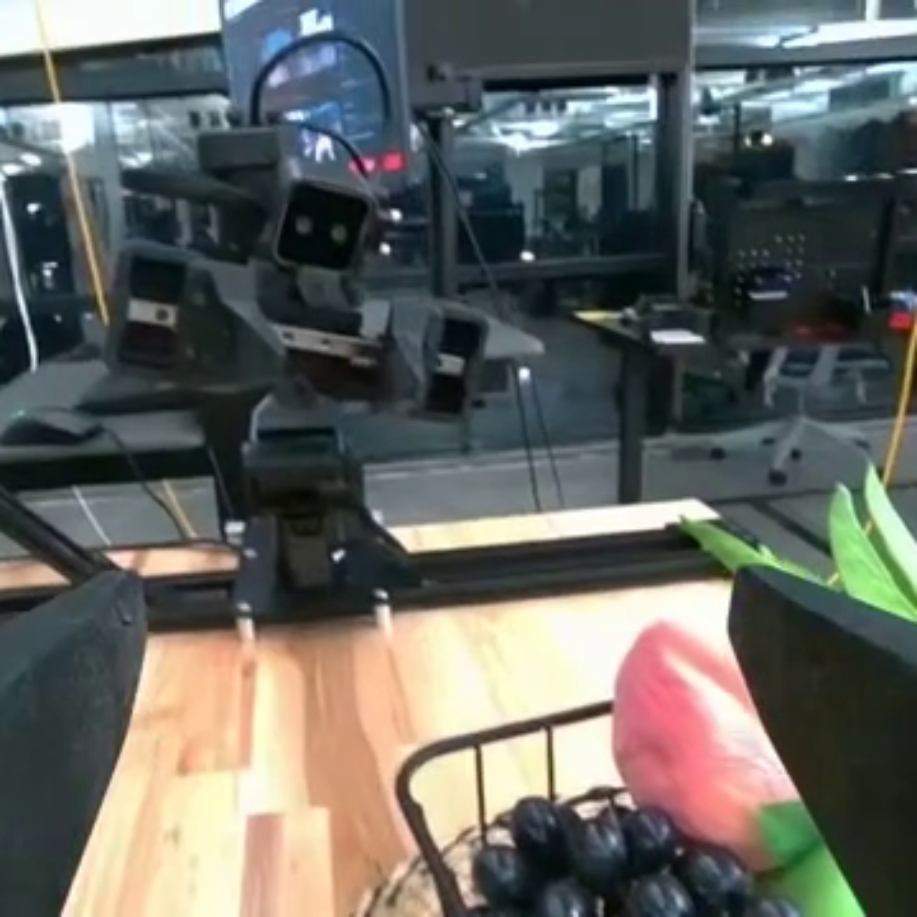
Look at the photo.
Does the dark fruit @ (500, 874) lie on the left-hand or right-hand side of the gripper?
Should be right.
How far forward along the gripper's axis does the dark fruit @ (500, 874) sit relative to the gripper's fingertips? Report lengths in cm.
8.5 cm.
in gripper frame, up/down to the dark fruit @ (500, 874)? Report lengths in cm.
Around 14.2 cm down, I think.
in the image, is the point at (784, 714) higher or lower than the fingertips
The point at (784, 714) is lower in the image.
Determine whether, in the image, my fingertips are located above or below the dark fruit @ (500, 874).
In the image, the fingertips are above the dark fruit @ (500, 874).
